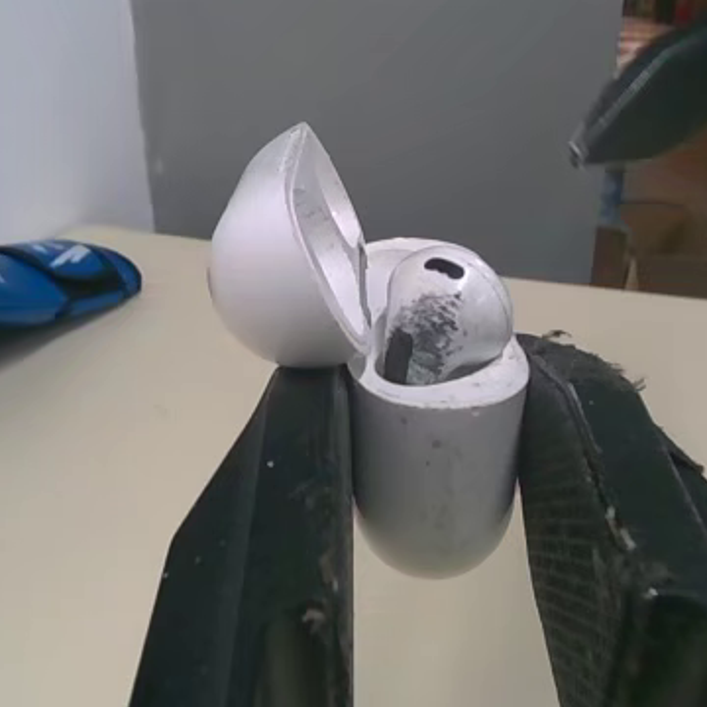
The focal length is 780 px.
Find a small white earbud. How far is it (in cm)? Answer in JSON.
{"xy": [450, 309], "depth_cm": 8.4}
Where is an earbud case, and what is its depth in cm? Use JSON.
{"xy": [297, 283], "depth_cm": 7.7}
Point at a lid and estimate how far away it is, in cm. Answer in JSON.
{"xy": [287, 240], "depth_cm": 7.7}
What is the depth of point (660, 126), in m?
0.181
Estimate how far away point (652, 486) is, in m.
0.066
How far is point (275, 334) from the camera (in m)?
0.080
